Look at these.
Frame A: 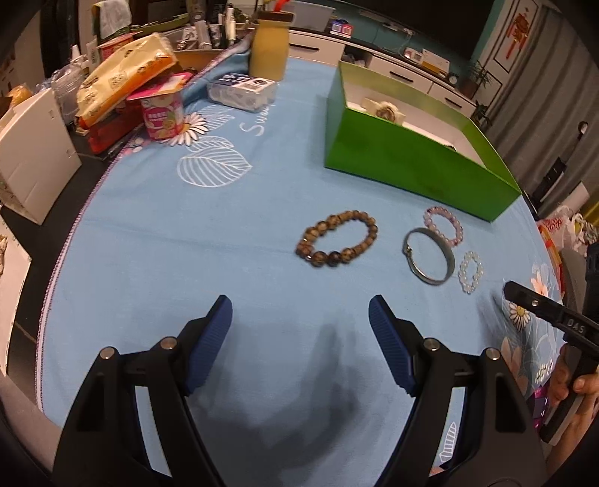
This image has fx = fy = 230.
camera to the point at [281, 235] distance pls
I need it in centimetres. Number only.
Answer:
18.2
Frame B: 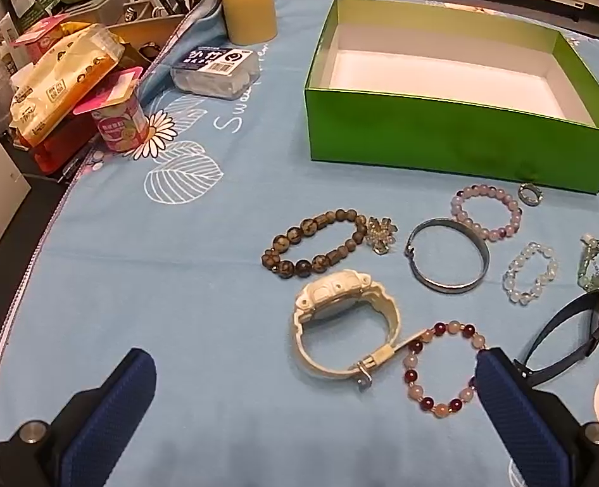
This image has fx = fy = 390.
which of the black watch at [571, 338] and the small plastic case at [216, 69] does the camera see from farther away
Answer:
small plastic case
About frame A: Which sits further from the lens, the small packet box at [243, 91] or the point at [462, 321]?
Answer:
small packet box at [243, 91]
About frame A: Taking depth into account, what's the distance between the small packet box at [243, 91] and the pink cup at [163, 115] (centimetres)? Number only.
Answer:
11.1
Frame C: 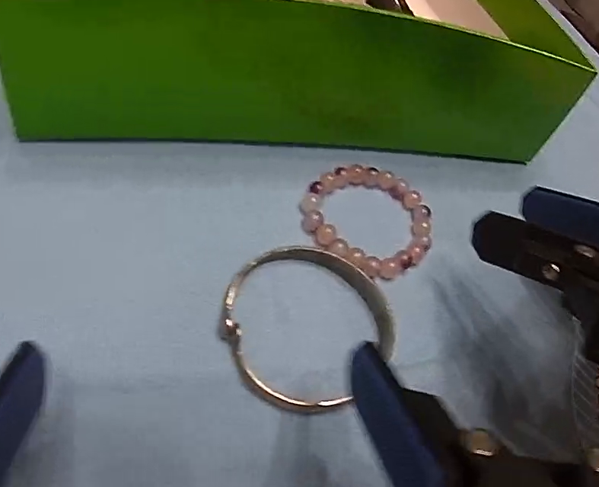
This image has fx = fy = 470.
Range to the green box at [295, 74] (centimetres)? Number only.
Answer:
17.0
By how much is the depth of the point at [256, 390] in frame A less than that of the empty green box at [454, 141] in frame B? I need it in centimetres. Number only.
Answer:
16.3
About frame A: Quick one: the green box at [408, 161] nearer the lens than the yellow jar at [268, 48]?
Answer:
yes
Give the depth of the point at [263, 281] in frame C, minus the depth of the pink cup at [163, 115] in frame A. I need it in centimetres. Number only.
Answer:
-2.6
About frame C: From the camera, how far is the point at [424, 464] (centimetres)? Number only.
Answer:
7.7
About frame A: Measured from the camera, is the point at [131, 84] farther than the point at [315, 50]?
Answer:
no
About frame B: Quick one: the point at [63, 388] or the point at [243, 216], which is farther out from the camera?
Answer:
point at [243, 216]
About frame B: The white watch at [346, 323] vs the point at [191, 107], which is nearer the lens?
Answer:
white watch at [346, 323]
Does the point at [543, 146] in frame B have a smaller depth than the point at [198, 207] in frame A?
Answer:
no
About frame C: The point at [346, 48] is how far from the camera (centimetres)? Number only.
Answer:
16.4
